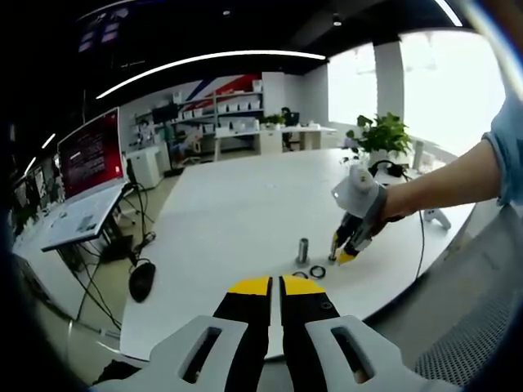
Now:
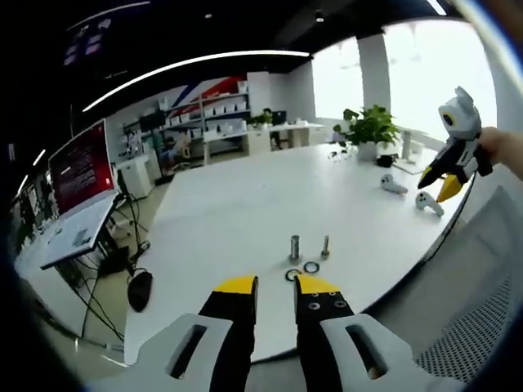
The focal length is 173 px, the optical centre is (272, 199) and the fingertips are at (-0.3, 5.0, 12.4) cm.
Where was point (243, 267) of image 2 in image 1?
[249, 266]
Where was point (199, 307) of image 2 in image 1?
[213, 308]
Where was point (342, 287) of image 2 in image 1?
[345, 293]
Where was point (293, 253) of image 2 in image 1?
[301, 256]
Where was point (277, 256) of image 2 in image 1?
[284, 258]
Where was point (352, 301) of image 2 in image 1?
[353, 309]
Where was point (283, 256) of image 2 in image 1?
[290, 258]
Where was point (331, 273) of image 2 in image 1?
[336, 279]
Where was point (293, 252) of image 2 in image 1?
[301, 255]
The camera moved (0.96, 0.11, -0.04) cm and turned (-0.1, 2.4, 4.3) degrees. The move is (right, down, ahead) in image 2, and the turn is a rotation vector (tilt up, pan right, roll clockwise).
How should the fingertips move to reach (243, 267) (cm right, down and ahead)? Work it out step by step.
Same point in image 1: (249, 266)
Lens distortion: small
Without the rotation = (249, 266) rotated by (0.1, -2.4, -4.3) degrees = (247, 268)
Parallax in x = 247 − 243 = 4 px, too small to triangulate
Estimated depth ≈ 35.9 cm
Right of the camera ≈ -6.6 cm
Down from the camera ≈ 15.1 cm
From the fingertips = (right, down, depth) − fingertips = (-6.6, 15.1, 35.9) − (-0.3, 5.0, 12.4) = (-6.3, 10.1, 23.5) cm
Would closing now pinch that exact spot? no
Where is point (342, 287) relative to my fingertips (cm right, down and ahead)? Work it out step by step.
Same point in image 1: (345, 293)
Lens distortion: too large to triangulate
Estimated depth ≈ 28.3 cm
Right of the camera ≈ 13.5 cm
Down from the camera ≈ 16.9 cm
From the fingertips = (right, down, depth) − fingertips = (13.5, 16.9, 28.3) − (-0.3, 5.0, 12.4) = (13.8, 11.9, 15.9) cm
Would closing now pinch that exact spot? no
